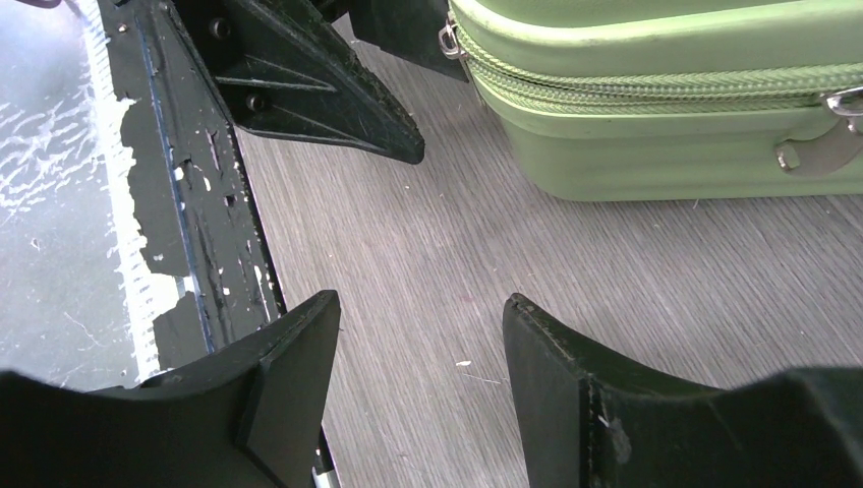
- jaw tips to the luggage at (670,99) forward along the gripper's axis: 0.015 metres
- tool tip to the zip at (778,88): 0.110 metres
- the luggage at (670,99) lateral side relative to the gripper: Right
